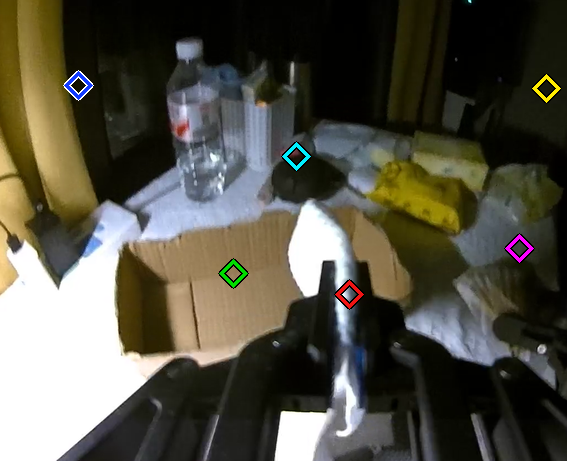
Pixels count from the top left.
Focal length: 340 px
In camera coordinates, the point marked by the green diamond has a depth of 38.0cm.
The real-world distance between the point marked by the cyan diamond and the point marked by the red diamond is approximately 40.0cm.
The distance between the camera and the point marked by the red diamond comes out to 10.5cm.
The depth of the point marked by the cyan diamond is 48.5cm.
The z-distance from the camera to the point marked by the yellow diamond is 146.0cm.
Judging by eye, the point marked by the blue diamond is 35.3cm from the camera.
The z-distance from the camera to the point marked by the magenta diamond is 40.9cm.
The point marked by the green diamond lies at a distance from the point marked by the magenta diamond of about 39.5cm.
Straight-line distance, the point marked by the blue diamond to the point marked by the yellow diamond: 224.7cm.
